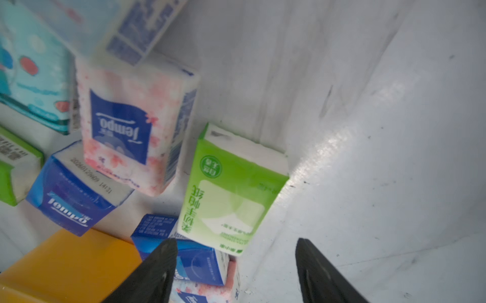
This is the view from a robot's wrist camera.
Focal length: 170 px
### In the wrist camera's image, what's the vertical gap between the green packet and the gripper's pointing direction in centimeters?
up: 3.0 cm

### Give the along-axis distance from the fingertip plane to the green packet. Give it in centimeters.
1.2 cm

